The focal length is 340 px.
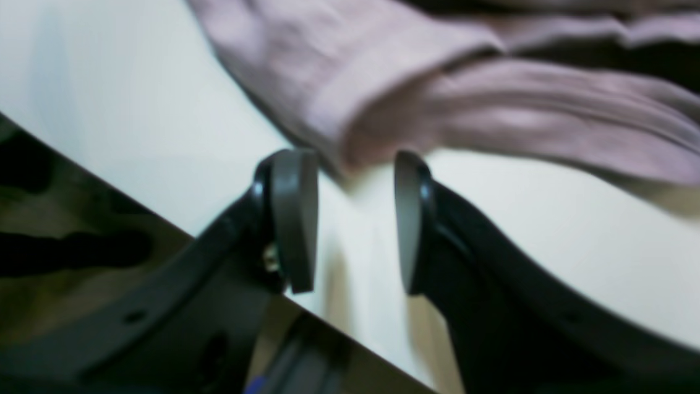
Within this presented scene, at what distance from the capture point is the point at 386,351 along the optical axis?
0.158m

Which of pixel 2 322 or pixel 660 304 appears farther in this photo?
pixel 2 322

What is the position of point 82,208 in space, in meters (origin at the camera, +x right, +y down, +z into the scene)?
(-0.773, 0.032, 0.985)

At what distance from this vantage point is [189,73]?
0.171m

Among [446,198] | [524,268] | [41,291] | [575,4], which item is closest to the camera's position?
[524,268]

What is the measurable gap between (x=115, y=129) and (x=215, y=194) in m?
0.065

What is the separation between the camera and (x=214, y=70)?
16.9 centimetres

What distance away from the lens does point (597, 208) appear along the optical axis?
0.141 meters

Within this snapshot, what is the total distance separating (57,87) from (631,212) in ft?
0.926

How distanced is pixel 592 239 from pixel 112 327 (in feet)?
0.545

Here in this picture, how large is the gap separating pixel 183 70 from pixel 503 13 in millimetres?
152

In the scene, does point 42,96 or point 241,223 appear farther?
point 42,96

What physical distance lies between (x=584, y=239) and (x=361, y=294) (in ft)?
0.327

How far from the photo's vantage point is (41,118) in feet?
0.594

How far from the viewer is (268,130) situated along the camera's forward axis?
16.7cm

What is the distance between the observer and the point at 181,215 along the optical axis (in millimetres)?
174

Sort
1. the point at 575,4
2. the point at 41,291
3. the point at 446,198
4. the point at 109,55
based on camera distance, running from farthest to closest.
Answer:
the point at 41,291
the point at 109,55
the point at 575,4
the point at 446,198

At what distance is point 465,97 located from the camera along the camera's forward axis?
0.462ft

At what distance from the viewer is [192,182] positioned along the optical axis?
0.564ft

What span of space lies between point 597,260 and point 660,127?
0.059 metres

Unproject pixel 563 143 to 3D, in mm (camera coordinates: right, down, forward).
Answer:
(91, -23, 142)

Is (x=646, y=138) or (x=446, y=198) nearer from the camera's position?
(x=446, y=198)

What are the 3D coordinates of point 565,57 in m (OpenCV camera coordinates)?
(0.090, -0.058, 0.140)
